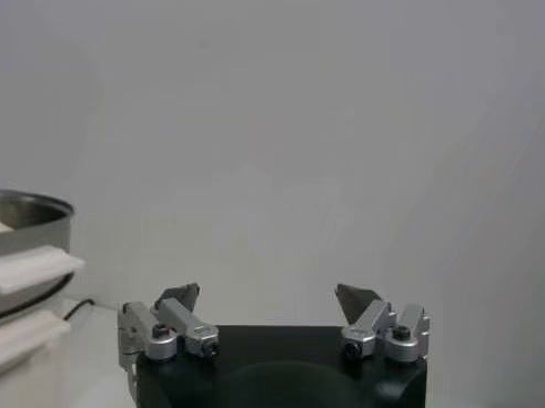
- Find out if the spot at pixel (480,266) is farther than 90 cm from the camera
(Y/N)
- N
- Please report the distance between the lens and the spot at pixel (486,37). In centimetres, please. Round it.
- About 46 cm
- camera to the spot at pixel (1,201) longer than camera to the spot at pixel (124,243)? (Y/N)
- N
